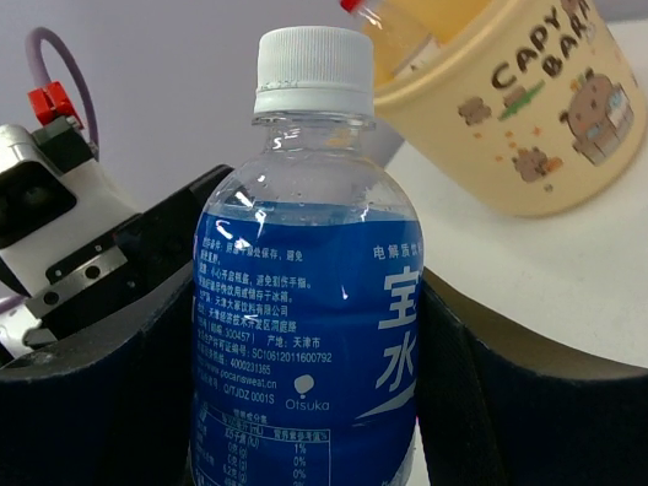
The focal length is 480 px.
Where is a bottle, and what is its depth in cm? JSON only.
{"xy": [309, 246], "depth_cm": 9.7}
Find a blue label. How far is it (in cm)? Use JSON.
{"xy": [307, 325], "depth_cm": 9.3}
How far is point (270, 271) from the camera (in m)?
0.095
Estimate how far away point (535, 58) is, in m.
0.395
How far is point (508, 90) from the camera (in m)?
0.406
